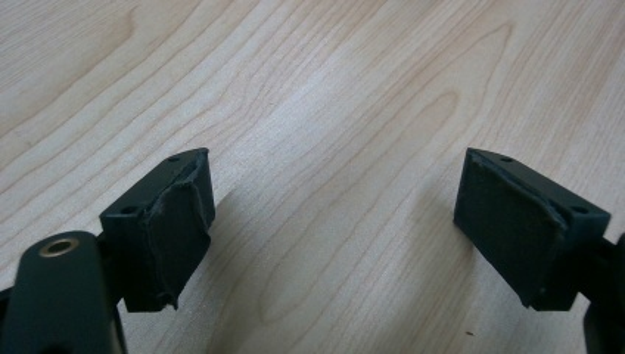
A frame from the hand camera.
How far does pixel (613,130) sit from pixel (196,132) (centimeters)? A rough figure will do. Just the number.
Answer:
15
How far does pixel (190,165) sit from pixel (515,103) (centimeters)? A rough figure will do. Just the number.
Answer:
12
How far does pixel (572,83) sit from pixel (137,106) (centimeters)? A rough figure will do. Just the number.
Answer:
17
